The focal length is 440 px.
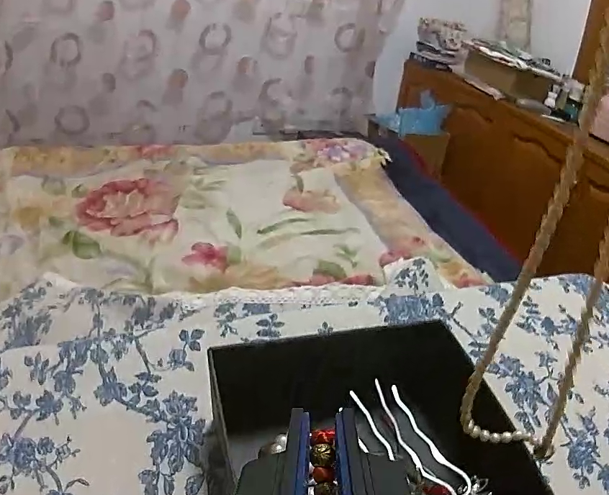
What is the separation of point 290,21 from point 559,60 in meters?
1.242

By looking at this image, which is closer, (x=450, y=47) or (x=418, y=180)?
(x=418, y=180)

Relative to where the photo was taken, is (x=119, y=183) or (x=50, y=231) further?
(x=119, y=183)

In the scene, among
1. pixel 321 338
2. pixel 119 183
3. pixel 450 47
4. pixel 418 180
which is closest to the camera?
pixel 321 338

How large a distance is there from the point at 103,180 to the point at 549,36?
1.976m

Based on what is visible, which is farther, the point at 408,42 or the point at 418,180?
the point at 408,42

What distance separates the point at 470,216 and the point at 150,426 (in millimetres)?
1064

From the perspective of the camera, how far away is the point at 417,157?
4.623ft

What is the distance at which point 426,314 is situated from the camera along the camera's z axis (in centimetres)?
32.7

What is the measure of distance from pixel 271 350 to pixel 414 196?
106.4 cm

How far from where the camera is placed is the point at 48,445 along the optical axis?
196mm

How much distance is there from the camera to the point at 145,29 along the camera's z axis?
5.409 ft

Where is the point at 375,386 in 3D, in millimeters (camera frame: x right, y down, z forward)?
(40, 77, 237)

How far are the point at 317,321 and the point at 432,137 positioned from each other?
66.52 inches

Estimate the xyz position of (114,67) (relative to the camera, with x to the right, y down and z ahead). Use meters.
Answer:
(-0.815, -0.803, 1.682)

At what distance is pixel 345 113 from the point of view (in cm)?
210.6

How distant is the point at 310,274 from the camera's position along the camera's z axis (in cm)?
82.8

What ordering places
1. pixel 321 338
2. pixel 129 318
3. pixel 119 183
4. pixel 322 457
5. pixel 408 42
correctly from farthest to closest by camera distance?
pixel 408 42
pixel 119 183
pixel 129 318
pixel 321 338
pixel 322 457

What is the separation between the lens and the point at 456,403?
0.215m

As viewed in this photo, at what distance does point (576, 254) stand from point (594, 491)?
135.2 centimetres

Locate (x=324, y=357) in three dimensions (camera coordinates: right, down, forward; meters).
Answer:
(0.010, 0.055, 0.218)

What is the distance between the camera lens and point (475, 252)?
3.221 ft

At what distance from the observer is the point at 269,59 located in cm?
191.0
